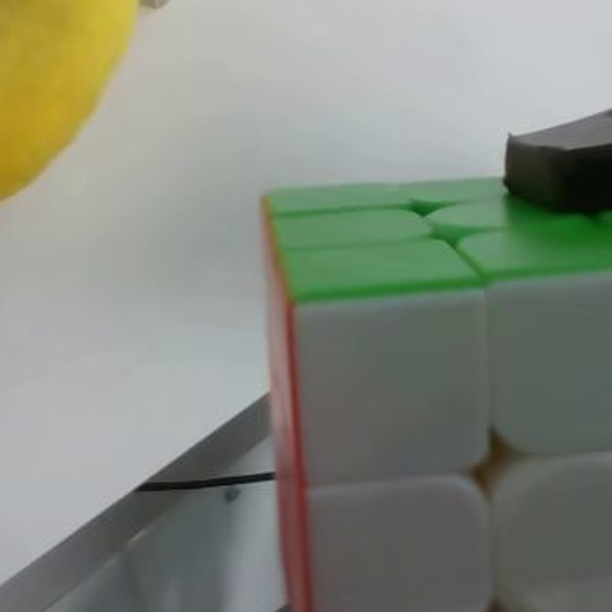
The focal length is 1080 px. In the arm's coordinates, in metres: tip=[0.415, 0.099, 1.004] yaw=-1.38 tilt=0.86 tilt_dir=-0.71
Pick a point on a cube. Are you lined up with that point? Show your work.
Cube: at (575, 470)
Going straight down, the gripper lands at: (380, 564)
Gap right in the image ≈ 0.007 m
Gap up in the image ≈ 0.010 m
Image right, in the arm's axes = (cos(yaw), sin(yaw)) = (cos(-1.38), sin(-1.38)) = (0.190, -0.982)
Image up, in the arm's axes = (-sin(yaw), cos(yaw)) = (0.982, 0.190)
Move = gap right × image right + gap up × image up = 0.007 × (0.190, -0.982) + 0.010 × (0.982, 0.190) = (0.011, -0.005) m
Goal = tip + move = (0.415, 0.099) + (0.011, -0.005) = (0.426, 0.094) m
Distance to move = √(0.011² + (-0.005)²) = 0.012 m
Lined up (within 0.02 m)? 0.012 < 0.02, so yes
